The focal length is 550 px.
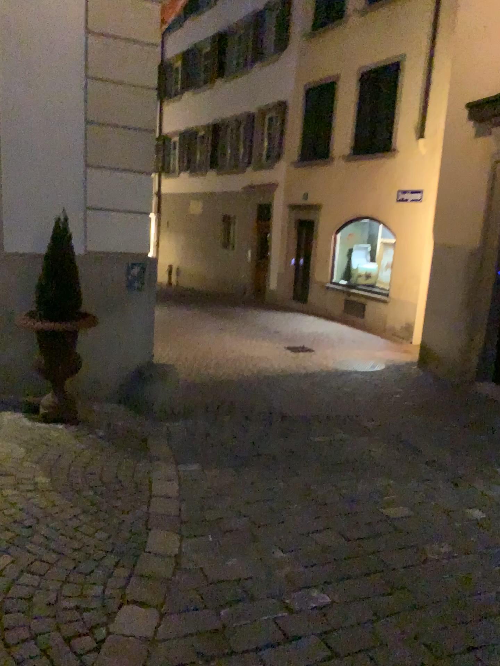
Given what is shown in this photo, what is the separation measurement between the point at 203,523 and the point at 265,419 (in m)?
1.92

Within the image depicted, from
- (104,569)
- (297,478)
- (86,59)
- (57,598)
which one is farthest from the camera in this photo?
(86,59)

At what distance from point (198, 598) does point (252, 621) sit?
0.24 metres

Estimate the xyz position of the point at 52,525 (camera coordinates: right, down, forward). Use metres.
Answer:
(-0.90, 0.91, 2.52)

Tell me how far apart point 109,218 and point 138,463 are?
199cm

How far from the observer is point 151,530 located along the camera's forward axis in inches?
103

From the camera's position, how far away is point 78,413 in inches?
159

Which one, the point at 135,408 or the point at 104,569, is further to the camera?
the point at 135,408

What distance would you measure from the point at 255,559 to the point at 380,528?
736mm

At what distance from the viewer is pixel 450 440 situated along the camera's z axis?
433cm

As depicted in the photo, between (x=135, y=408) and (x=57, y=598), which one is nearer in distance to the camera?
(x=57, y=598)

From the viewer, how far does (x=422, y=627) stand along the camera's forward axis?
6.90ft

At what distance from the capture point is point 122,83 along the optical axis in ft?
13.7

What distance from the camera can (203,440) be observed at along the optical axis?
4.01 metres

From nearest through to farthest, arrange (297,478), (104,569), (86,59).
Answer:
(104,569) < (297,478) < (86,59)

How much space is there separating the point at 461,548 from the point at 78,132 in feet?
12.2

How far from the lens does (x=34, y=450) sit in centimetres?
329

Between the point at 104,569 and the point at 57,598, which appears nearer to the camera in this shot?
the point at 57,598

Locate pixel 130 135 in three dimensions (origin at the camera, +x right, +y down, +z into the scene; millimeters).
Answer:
(-921, -1478, 4285)

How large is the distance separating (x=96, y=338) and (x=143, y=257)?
2.50 ft

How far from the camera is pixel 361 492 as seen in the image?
10.8 feet

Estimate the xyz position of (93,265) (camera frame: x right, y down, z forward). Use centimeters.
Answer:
(-123, -48, 437)

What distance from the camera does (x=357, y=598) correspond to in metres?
2.25
